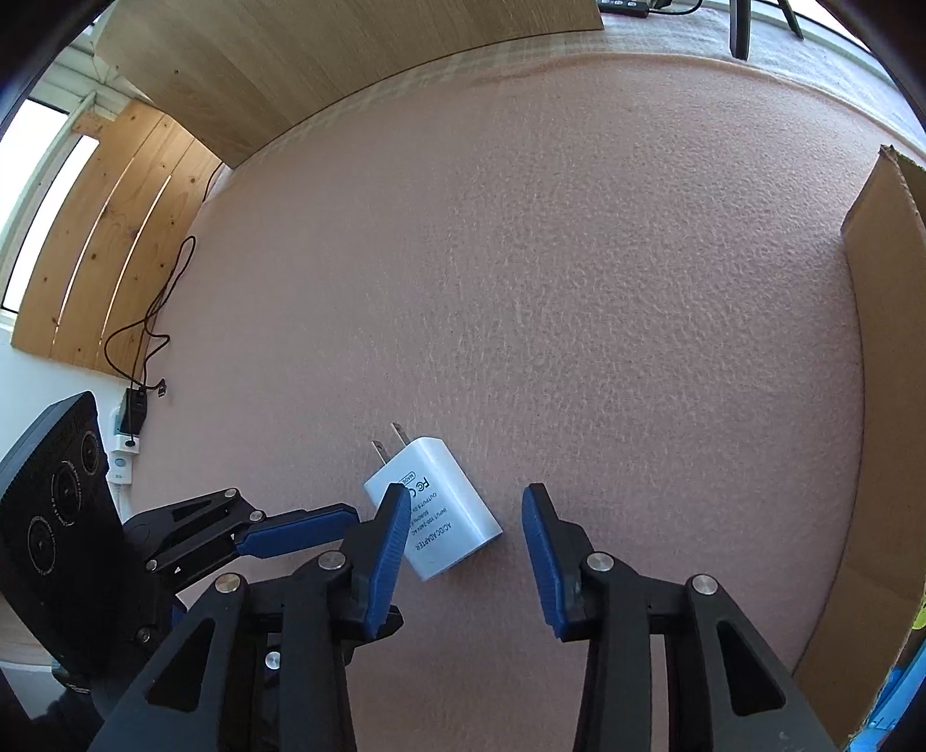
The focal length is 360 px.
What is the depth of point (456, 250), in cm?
16.8
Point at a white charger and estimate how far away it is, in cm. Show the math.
Pixel: (451, 523)
Edge pixels: (396, 454), (463, 558)
Span in pixels = √((463 - 396)² + (558 - 454)²) = 124 px
Physical span ≈ 4.6 cm
Depth = focal length · physical span / span in pixels = 360 · 4.6 / 124 = 13.4 cm
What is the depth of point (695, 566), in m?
0.101
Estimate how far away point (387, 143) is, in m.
0.217
